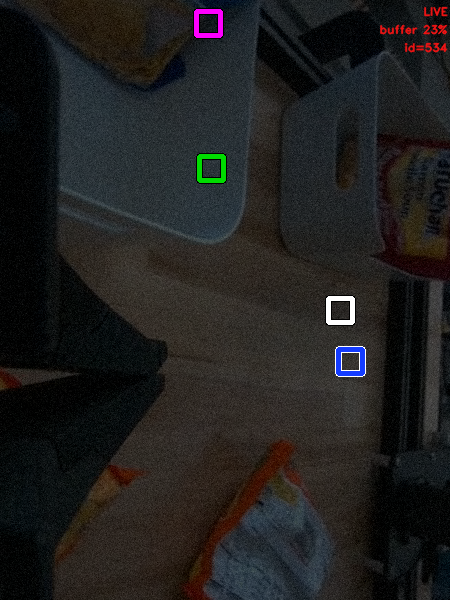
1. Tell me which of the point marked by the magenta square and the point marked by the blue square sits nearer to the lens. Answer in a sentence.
Of the two, the point marked by the magenta square and the point marked by the blue square, the one nearest the camera is the point marked by the magenta square.
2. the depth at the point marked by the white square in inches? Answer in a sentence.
The point marked by the white square has a depth from the camera of 16.7 inches.
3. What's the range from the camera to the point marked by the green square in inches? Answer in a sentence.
The distance between the camera and the point marked by the green square comes out to 8.3 inches.
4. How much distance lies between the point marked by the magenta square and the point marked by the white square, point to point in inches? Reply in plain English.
Straight-line distance, the point marked by the magenta square to the point marked by the white square: 10.6 inches.
